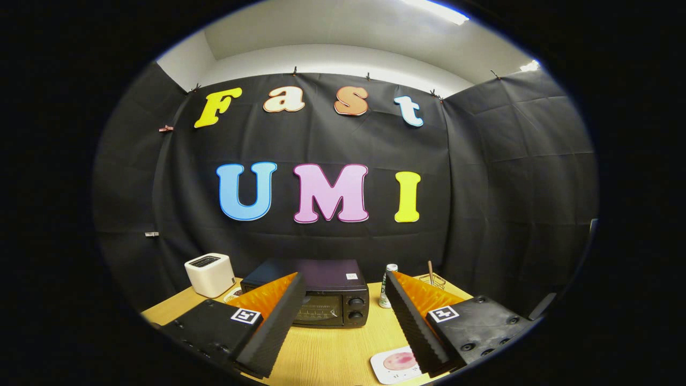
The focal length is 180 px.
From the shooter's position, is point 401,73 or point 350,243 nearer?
point 350,243

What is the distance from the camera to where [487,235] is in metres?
0.766

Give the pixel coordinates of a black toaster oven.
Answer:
(321, 295)

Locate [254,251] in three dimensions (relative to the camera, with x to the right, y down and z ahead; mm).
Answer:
(-436, 280, 716)

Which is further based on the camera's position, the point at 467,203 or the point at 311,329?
the point at 467,203

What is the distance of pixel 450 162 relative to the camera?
1012 mm

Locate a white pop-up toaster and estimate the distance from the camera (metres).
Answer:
(210,274), 0.407 metres

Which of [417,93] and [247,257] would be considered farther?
[417,93]

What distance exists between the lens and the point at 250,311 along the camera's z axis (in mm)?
65

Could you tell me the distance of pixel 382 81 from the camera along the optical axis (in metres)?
0.923

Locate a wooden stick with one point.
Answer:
[430,274]

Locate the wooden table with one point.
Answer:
(321, 348)

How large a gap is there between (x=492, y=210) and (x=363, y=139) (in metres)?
0.875

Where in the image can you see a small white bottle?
[385,301]

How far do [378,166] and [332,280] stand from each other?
0.672 m

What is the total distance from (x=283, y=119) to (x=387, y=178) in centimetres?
64.2

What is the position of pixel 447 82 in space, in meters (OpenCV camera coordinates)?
(0.976, -1.305, 1.105)

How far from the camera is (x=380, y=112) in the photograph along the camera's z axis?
0.902 meters

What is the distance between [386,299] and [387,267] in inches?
5.49

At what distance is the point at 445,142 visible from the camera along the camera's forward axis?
103.1 centimetres

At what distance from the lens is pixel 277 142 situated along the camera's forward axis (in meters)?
0.758

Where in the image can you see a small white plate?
(395, 364)

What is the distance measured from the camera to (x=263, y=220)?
73.6cm
